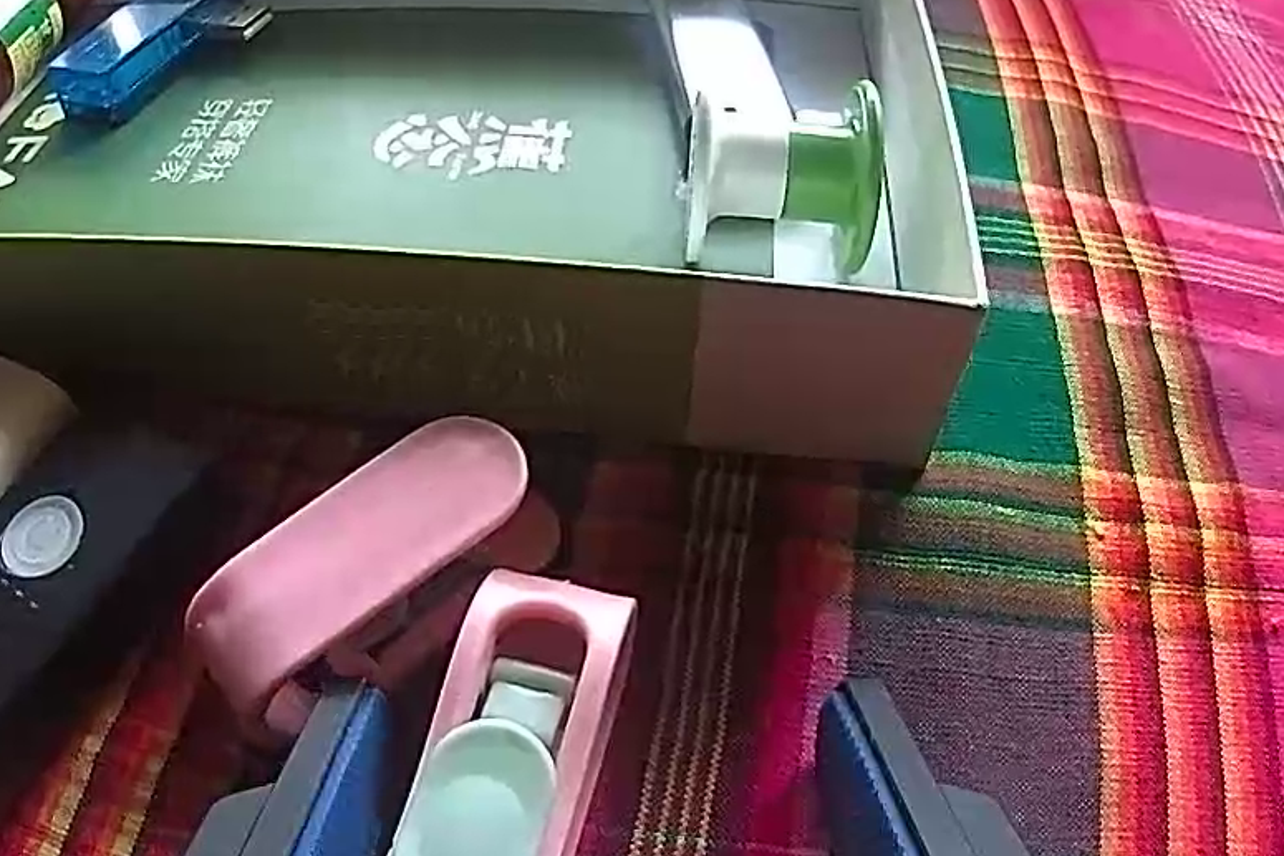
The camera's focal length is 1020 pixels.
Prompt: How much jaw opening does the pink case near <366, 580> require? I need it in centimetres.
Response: Just about 2.4 cm.

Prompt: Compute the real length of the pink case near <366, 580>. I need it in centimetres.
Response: It's 4.5 cm long.

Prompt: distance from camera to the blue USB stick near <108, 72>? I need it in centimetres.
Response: 20.1 cm.

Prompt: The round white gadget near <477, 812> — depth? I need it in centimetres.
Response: About 9.8 cm from the camera.

